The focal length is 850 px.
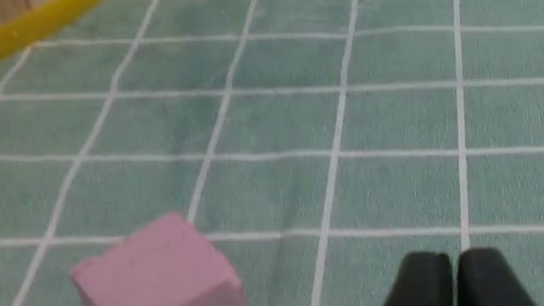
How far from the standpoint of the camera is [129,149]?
0.35 meters

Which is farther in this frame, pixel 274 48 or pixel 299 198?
pixel 274 48

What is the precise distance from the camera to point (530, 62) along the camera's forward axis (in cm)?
35.0

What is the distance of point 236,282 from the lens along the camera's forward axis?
250mm

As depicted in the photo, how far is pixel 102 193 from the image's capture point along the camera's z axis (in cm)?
33.4

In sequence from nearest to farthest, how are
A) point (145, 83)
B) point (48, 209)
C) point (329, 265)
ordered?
point (329, 265), point (48, 209), point (145, 83)

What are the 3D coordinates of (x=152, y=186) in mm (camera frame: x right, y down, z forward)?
(-43, 12, 332)

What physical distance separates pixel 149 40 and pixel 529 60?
174 millimetres

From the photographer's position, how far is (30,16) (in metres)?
0.41

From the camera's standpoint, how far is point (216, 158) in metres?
0.34

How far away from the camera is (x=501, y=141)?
318 mm

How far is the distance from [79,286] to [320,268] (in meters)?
0.08

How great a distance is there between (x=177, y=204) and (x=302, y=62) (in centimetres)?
9.1

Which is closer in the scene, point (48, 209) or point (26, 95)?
point (48, 209)

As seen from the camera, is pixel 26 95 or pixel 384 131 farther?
pixel 26 95

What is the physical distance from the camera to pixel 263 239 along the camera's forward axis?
30.4cm

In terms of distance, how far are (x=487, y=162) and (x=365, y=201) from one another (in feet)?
0.16

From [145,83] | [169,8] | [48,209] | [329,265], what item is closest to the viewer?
[329,265]

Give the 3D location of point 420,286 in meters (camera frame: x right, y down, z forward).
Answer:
(0.018, 0.016, 0.102)

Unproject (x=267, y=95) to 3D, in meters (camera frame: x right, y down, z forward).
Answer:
(-0.002, -0.024, 0.363)

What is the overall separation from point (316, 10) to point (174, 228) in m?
0.17

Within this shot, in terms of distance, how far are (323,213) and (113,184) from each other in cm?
8.2

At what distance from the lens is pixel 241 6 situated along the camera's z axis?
1.368ft
